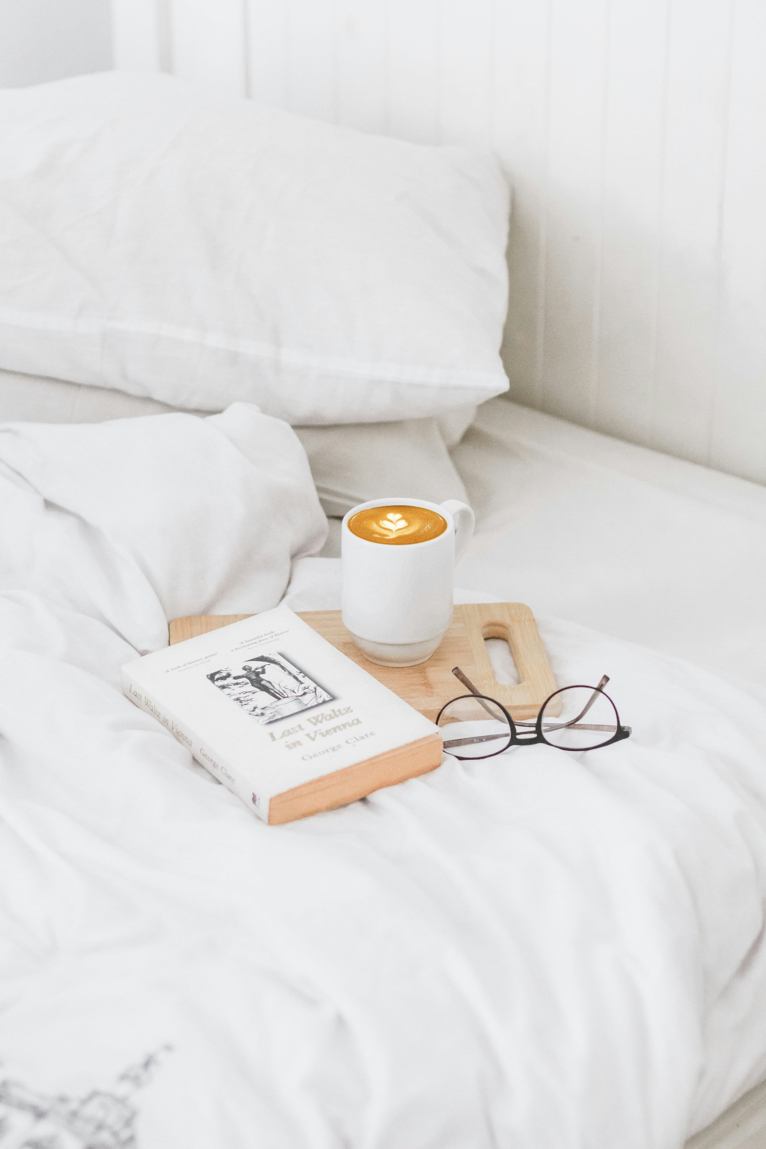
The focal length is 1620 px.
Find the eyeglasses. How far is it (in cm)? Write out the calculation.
Position in the image: (549, 726)
Opposite edges: (437, 724), (627, 726)
Span in the image = sqrt((627 - 437)^2 + (726 - 724)^2) = 190 px
Physical span: about 13.1 cm
Depth = focal length * physical span / span in the image = 1620 * 13.1 / 190 = 111.7 cm
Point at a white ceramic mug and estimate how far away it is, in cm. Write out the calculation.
Position in the image: (402, 585)
Opposite edges: (374, 662), (433, 503)
Span in the image = sqrt((433 - 374)^2 + (662 - 503)^2) = 170 px
Physical span: about 11.9 cm
Depth = focal length * physical span / span in the image = 1620 * 11.9 / 170 = 113.4 cm
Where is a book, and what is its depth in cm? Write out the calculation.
Position in the image: (282, 715)
Opposite edges: (126, 664), (437, 765)
Span in the image = sqrt((437 - 126)^2 + (765 - 664)^2) = 327 px
Physical span: about 21.5 cm
Depth = focal length * physical span / span in the image = 1620 * 21.5 / 327 = 106.5 cm
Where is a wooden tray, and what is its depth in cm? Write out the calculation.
Position in the image: (442, 661)
Opposite edges: (170, 626), (549, 668)
Span in the image = sqrt((549 - 170)^2 + (668 - 626)^2) = 381 px
Physical span: about 27.7 cm
Depth = focal length * physical span / span in the image = 1620 * 27.7 / 381 = 117.8 cm
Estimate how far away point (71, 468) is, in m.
1.265
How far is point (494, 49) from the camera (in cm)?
169.5
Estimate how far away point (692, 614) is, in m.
1.338
